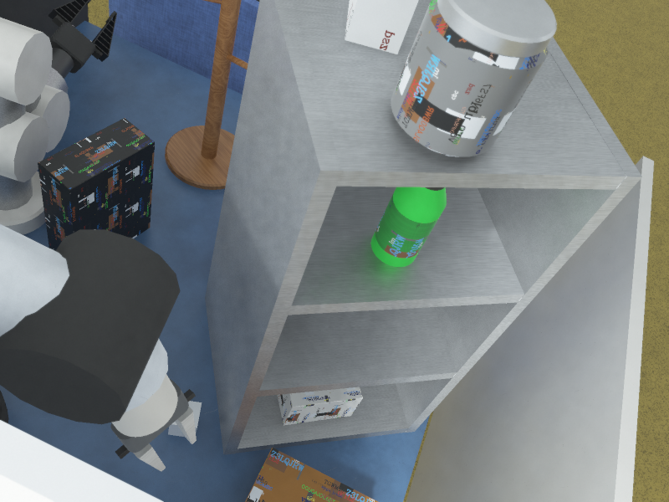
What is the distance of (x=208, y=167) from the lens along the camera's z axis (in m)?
1.150

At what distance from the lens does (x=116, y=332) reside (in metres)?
0.495

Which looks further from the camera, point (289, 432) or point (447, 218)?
point (289, 432)

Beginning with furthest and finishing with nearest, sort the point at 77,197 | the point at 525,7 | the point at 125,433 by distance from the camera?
the point at 77,197
the point at 125,433
the point at 525,7

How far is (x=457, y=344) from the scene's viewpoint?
0.805 metres

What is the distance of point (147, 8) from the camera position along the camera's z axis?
1392 millimetres

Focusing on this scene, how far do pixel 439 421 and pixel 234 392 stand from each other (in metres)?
0.977

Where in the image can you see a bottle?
(407, 223)

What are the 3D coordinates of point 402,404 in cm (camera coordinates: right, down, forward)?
(10.0, 22.5, 95.9)

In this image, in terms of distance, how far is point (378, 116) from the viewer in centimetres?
50.2

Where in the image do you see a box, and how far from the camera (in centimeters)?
(99, 184), 87.0 centimeters

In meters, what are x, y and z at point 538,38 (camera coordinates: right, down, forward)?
(0.131, -0.136, 0.421)

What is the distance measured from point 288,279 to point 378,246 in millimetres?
126

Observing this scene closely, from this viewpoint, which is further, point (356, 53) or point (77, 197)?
point (77, 197)

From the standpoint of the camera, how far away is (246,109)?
0.682m

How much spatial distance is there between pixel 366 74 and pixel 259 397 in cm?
53.2

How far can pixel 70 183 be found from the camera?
32.72 inches

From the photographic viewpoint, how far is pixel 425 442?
1688 millimetres

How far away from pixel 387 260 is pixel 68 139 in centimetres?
72.9

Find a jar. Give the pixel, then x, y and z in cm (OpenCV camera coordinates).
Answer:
[470,71], at (8.9, -11.8, 43.1)
